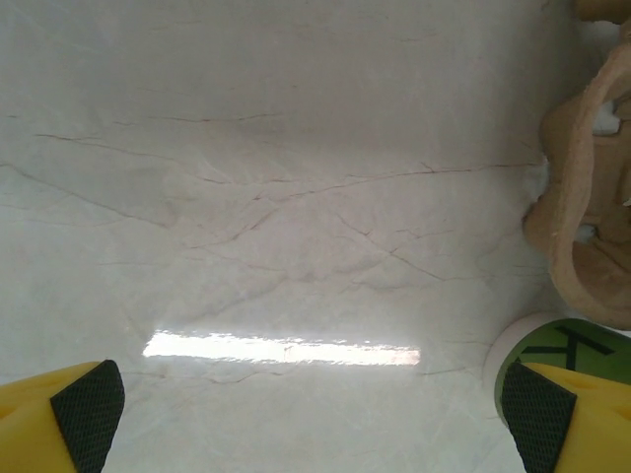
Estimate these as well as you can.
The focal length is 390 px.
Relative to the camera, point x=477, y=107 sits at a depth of 0.164 metres.
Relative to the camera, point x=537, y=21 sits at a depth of 0.159 metres.
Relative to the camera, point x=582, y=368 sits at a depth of 0.152 metres.
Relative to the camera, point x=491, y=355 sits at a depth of 0.193 metres.
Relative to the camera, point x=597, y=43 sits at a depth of 0.166 metres.
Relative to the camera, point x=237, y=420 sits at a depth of 0.180 metres.
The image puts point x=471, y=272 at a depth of 0.182 metres.
